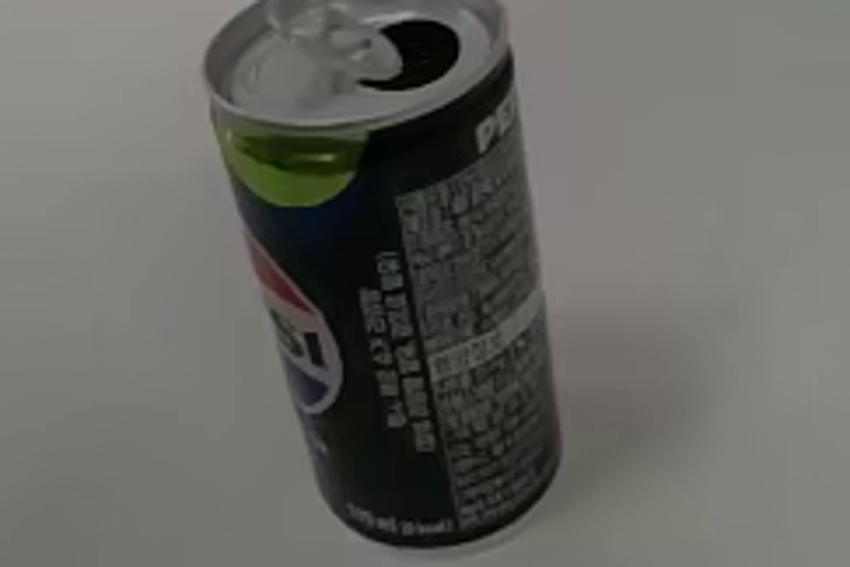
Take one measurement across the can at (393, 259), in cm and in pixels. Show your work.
True size ≈ 4.9 cm
Edges: (262, 282), (534, 236)
Size in pixels = √((534 − 262)² + (282 − 236)²) = 276 px
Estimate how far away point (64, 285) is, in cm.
36.3
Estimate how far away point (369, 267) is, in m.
0.230
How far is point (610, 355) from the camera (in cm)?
31.3
